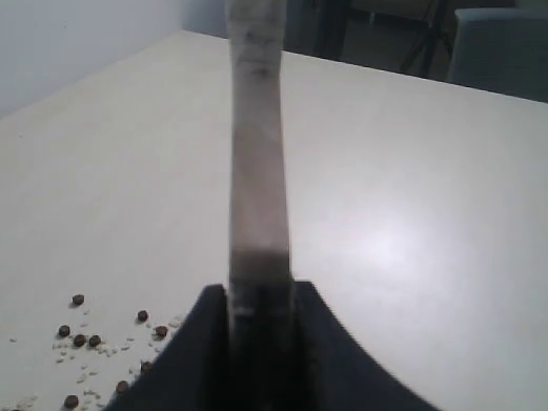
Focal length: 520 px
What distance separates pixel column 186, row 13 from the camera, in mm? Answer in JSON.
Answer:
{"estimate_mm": 933}
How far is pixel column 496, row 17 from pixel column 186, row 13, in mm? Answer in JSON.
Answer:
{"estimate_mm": 601}
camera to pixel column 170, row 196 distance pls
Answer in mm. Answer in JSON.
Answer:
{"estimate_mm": 495}
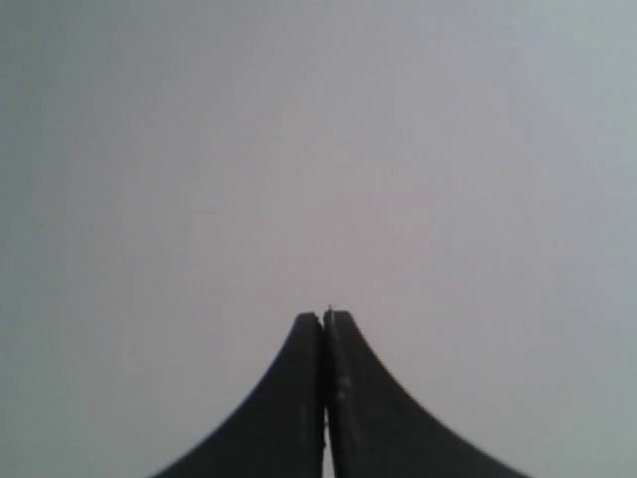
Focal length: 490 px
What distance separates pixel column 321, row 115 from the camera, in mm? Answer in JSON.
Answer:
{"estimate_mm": 374}
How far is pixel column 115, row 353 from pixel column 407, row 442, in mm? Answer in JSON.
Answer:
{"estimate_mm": 385}
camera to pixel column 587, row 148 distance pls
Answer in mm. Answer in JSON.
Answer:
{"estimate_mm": 347}
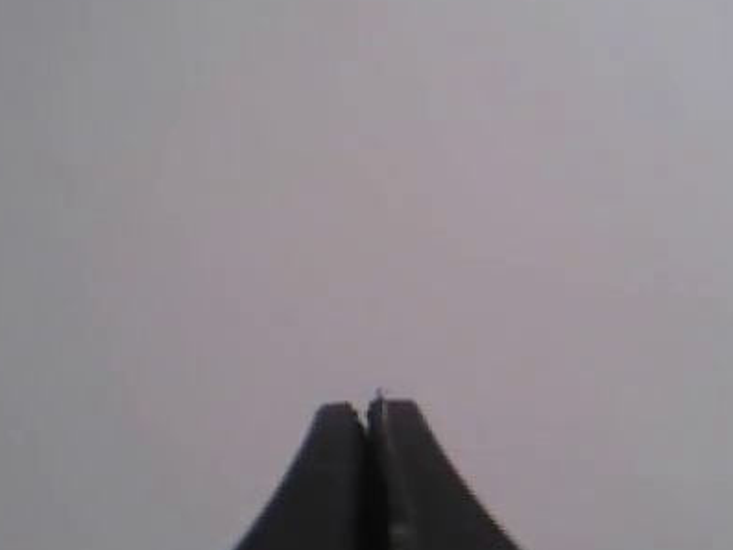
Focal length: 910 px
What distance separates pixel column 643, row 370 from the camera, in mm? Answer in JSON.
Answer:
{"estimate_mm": 576}
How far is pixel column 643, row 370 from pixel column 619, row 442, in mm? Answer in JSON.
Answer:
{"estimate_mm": 48}
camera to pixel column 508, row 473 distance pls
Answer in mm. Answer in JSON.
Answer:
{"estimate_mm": 562}
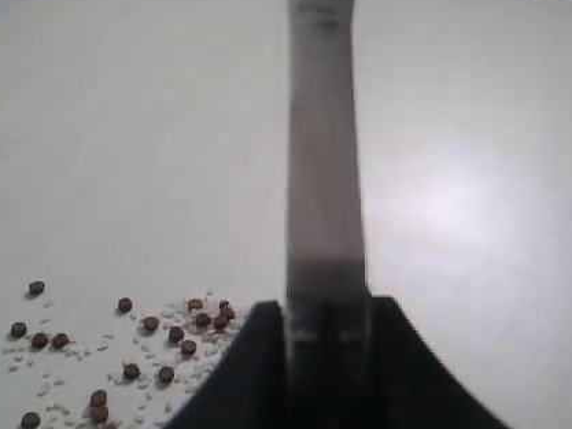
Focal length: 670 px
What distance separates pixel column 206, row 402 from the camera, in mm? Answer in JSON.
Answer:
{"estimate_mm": 86}
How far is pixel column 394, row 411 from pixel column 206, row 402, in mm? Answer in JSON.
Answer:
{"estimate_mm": 23}
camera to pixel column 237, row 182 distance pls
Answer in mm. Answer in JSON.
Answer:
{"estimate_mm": 463}
